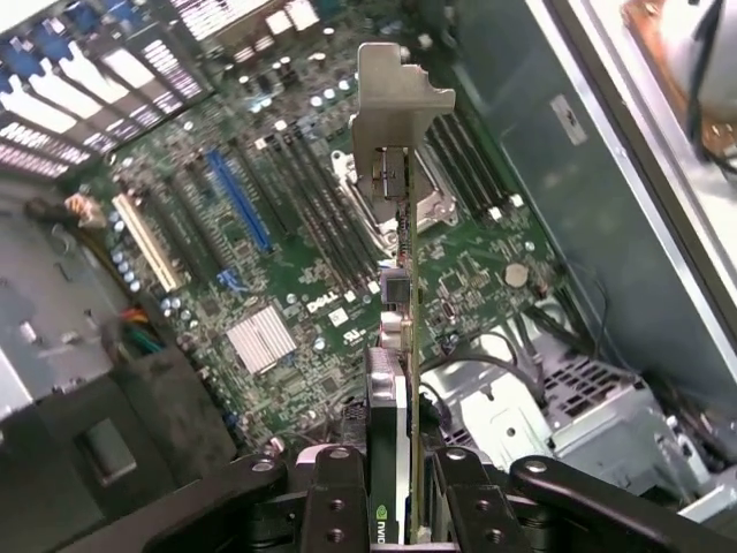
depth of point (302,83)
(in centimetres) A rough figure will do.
Approximately 37cm.
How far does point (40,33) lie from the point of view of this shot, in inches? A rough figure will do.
10in or so.
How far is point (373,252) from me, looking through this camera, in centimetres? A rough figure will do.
Approximately 38cm.
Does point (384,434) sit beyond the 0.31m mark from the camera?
nope
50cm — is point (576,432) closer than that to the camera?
yep
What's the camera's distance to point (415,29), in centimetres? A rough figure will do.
I'd estimate 37cm.
